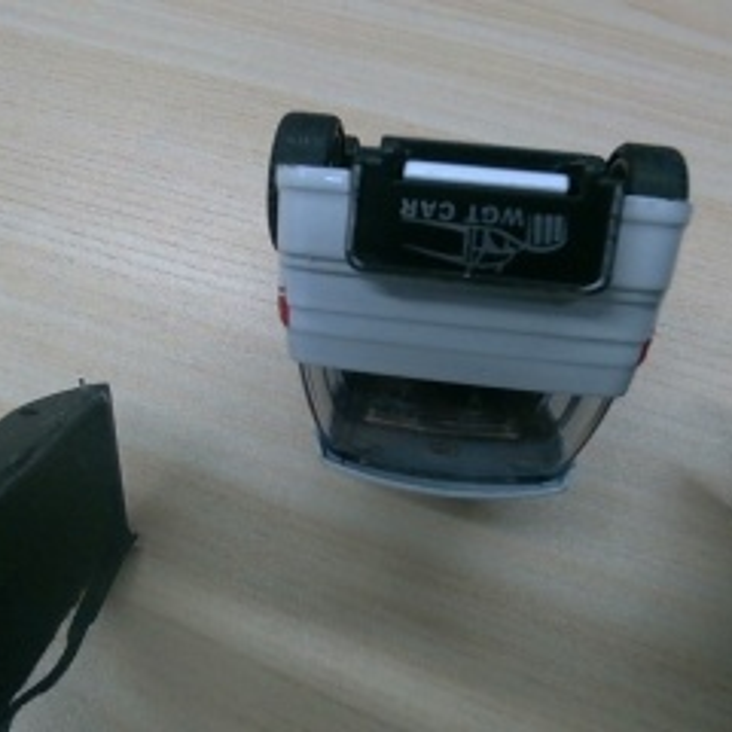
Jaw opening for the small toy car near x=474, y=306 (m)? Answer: Around 0.032 metres
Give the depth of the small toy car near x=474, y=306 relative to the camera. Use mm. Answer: Around 56 millimetres
